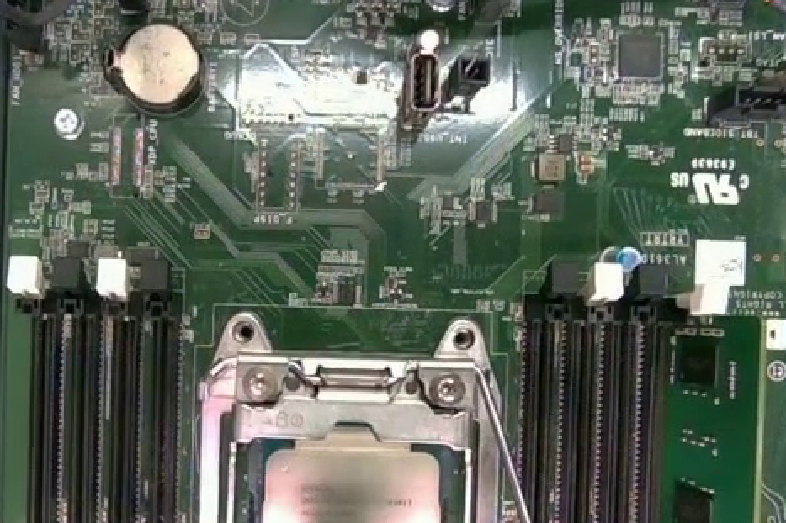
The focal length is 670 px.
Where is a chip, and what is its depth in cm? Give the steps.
Pixel: (637, 47)
Edges: (640, 32), (640, 78)
Size in the image = 78 - 32 = 46 px
True size ≈ 1.2 cm
Distance from the camera = focal length × true size / size in the image = 670 × 1.2 / 46 = 17.5 cm
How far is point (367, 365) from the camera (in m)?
0.166
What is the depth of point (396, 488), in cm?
16.2
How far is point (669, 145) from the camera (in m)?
0.170
